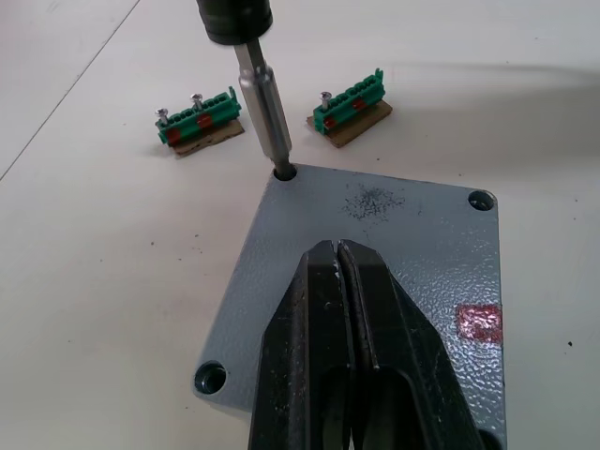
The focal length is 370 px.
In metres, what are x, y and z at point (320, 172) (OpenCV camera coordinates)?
(0.007, -0.017, 0.122)

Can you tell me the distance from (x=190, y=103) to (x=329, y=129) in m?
0.10

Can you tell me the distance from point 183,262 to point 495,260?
0.13m

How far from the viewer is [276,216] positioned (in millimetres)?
114

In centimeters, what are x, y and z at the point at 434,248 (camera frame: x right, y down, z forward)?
(3.8, 0.7, 10.4)

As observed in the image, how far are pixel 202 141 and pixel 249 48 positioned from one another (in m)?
0.14

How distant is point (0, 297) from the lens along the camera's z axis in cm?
17.6

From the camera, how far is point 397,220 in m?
0.11

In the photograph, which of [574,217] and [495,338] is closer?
[495,338]

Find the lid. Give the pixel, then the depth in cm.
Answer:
(412, 246), 10.5 cm

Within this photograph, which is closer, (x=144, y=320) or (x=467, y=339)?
(x=467, y=339)

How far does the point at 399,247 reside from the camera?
10.5 centimetres

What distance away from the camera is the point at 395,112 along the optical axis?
0.22m

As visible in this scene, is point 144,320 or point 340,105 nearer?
point 144,320

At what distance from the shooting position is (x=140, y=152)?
22.3cm

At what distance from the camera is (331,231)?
109mm

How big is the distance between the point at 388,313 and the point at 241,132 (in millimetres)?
178

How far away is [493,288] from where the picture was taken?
0.318ft
